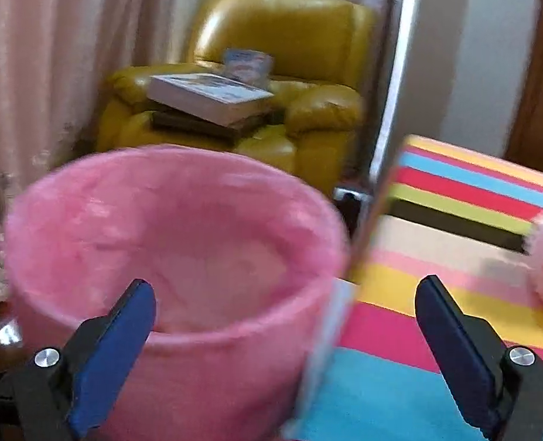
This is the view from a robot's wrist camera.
Of the surface at 383,54 and the pink-lined trash bin at pixel 174,270, the one in front from the camera's view is the pink-lined trash bin at pixel 174,270.
The surface at 287,358 lies at roughly 17.7 centimeters from the camera.
Between the surface at 376,341 and the surface at 283,23, the lens is nearest to the surface at 376,341.
Between the surface at 283,9 and the surface at 469,243, the one closer to the camera is the surface at 469,243.
In camera coordinates, the surface at 300,56 has a depth of 142.3 centimeters.
